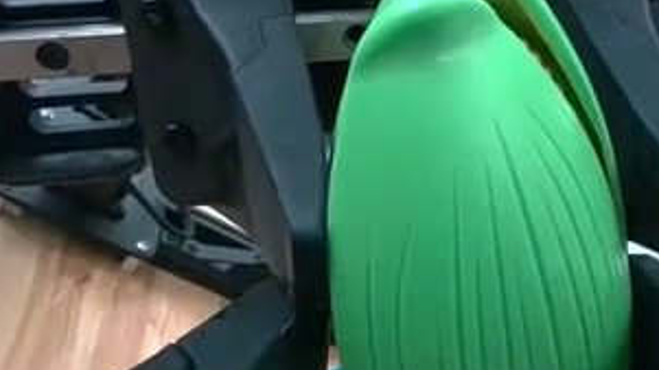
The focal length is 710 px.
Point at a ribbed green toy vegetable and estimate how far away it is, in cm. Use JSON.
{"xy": [478, 246], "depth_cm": 8.2}
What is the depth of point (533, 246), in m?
0.083
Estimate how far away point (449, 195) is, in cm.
8.2
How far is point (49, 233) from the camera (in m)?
0.541
